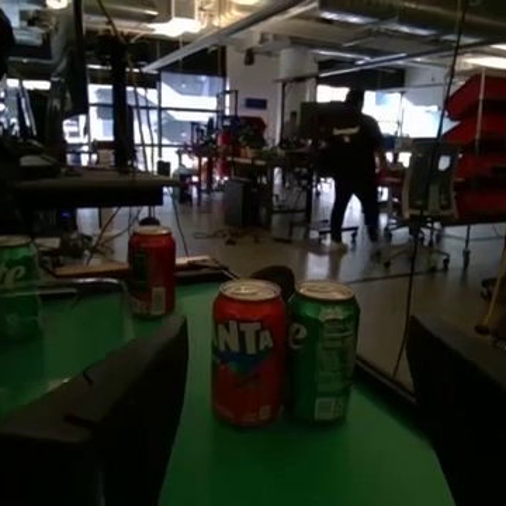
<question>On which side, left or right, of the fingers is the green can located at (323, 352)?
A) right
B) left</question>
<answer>A</answer>
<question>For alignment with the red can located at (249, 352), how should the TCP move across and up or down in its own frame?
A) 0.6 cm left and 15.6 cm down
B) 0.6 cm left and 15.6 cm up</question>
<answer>A</answer>
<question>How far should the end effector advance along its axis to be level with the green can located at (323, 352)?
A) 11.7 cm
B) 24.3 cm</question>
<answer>B</answer>
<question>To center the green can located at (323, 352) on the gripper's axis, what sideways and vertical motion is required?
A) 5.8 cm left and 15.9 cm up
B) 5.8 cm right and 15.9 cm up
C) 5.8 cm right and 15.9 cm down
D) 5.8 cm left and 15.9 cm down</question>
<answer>C</answer>
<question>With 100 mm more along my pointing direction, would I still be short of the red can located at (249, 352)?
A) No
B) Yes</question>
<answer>B</answer>
